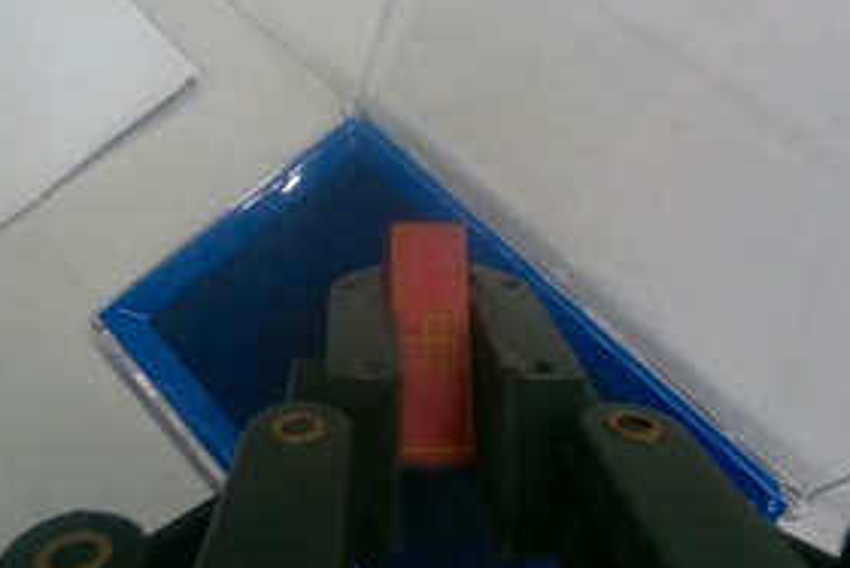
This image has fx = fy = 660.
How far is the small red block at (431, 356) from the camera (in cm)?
9.5
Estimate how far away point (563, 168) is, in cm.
18.3
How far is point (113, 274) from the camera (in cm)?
17.4
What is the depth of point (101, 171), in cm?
18.5
